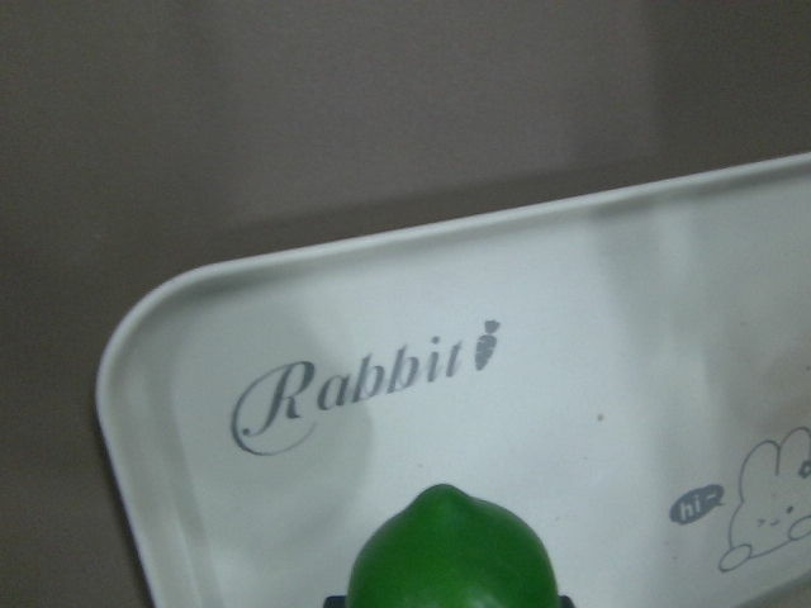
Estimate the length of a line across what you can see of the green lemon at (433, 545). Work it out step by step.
True span ≈ 4.1 cm
Opposite edges: (365, 545), (542, 545)
Span in pixels = 542 - 365 = 177 px
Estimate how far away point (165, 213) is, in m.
0.153
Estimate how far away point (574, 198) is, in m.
0.187
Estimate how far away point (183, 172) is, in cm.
15.3
